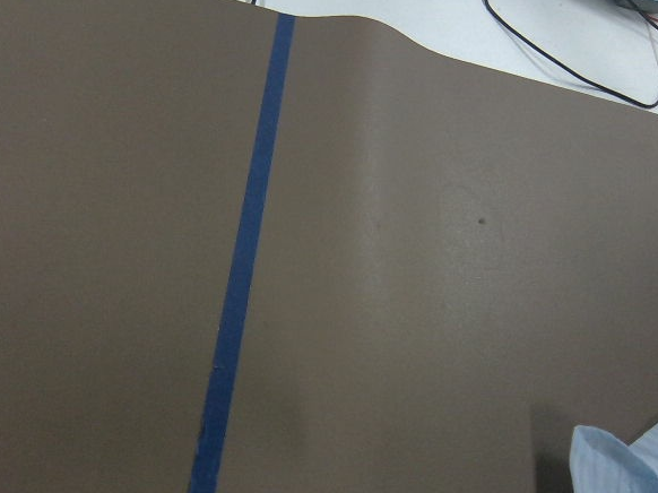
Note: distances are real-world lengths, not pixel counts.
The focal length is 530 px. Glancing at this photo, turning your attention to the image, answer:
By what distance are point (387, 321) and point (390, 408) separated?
4.0 cm

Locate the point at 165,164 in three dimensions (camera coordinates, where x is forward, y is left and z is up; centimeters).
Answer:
(25.4, 7.8, 3.9)

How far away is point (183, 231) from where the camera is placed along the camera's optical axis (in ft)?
0.79

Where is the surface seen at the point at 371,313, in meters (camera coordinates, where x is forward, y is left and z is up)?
(0.245, -0.020, -0.031)

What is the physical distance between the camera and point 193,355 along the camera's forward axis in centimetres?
21.8

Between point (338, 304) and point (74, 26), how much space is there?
0.20m

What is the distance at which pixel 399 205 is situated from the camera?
0.28 metres

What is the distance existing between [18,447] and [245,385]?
0.274 feet

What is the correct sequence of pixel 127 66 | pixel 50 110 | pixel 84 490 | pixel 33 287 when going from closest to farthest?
pixel 84 490 < pixel 33 287 < pixel 50 110 < pixel 127 66

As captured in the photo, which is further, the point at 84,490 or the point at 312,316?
the point at 312,316

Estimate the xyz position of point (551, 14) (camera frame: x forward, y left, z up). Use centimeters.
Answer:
(57.0, -24.2, 25.3)

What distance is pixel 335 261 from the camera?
0.829ft

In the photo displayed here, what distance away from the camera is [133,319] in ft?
0.72

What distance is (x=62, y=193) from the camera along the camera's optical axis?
23.5cm

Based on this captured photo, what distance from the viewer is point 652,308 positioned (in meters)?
0.29

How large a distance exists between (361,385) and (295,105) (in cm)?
15.3

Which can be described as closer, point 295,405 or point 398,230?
point 295,405

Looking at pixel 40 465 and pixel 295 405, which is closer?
pixel 40 465

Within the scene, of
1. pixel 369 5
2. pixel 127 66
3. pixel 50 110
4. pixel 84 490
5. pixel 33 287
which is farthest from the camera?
pixel 369 5

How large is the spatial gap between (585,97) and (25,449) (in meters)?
0.37

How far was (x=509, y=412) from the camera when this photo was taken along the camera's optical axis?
9.45 inches

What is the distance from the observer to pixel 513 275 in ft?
0.90

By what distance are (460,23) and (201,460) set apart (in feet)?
1.58
